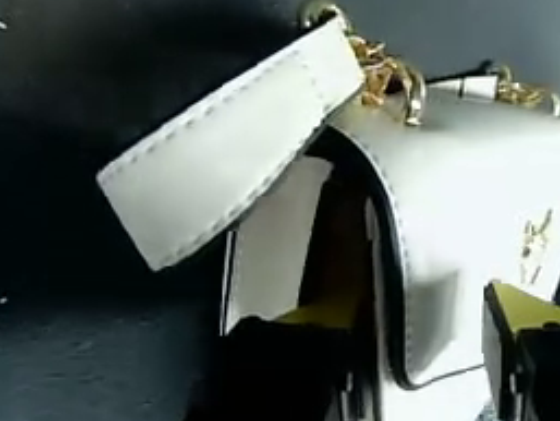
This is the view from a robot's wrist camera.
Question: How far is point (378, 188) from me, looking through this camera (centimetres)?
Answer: About 9.7 centimetres

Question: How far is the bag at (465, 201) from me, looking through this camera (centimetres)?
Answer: About 11.4 centimetres

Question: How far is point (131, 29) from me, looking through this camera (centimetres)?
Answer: About 9.4 centimetres

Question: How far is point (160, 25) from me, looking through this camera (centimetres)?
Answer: About 9.8 centimetres

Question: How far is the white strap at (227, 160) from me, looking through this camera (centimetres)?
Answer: About 8.0 centimetres

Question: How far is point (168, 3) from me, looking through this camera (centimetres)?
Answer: About 9.7 centimetres

